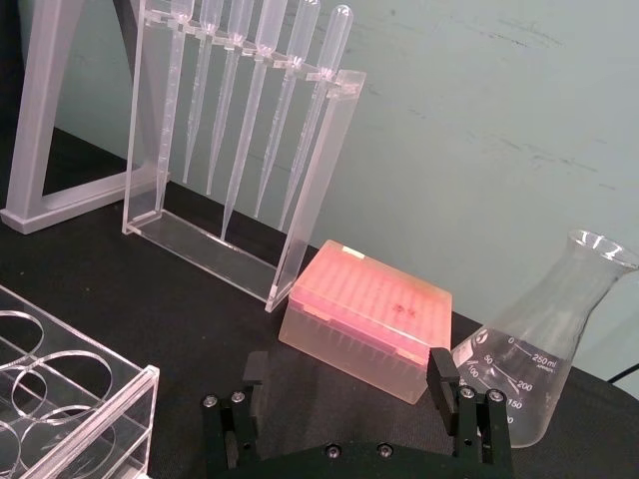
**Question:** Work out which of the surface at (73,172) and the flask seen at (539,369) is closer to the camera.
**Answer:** flask seen at (539,369)

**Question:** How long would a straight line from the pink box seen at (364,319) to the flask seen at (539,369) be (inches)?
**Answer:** 4.6

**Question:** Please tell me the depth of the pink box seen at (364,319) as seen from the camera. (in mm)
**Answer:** 267

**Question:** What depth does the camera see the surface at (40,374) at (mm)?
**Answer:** 175

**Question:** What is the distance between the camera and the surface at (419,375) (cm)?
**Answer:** 26.8

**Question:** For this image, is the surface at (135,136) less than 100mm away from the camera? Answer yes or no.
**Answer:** No.

